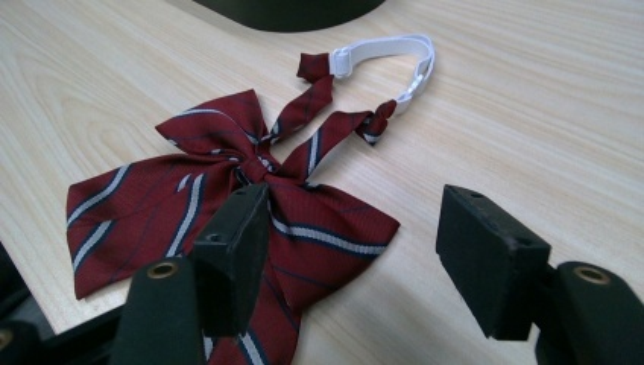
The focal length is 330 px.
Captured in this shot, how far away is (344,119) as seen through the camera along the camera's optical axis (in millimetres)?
164

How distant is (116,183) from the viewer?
0.17 m

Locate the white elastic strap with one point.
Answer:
(389, 46)

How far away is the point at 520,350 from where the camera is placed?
11.4 centimetres

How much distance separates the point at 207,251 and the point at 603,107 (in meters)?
0.20

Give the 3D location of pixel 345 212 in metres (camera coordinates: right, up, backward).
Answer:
(0.011, -0.013, -0.145)

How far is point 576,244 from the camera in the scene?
133 millimetres

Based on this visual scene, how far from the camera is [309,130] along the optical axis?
18.2 centimetres

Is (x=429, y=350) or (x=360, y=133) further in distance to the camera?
(x=360, y=133)

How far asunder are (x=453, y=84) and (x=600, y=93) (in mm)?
75

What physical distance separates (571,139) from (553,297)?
0.439ft

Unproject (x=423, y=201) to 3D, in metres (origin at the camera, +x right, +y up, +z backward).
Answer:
(0.046, -0.009, -0.151)

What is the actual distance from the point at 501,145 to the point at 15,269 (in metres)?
0.24

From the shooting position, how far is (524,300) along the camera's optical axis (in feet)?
0.23

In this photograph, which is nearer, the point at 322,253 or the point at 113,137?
the point at 322,253

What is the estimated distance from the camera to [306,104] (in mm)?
180

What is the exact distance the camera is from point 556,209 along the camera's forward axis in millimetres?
142

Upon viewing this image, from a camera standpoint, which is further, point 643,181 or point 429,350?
point 643,181
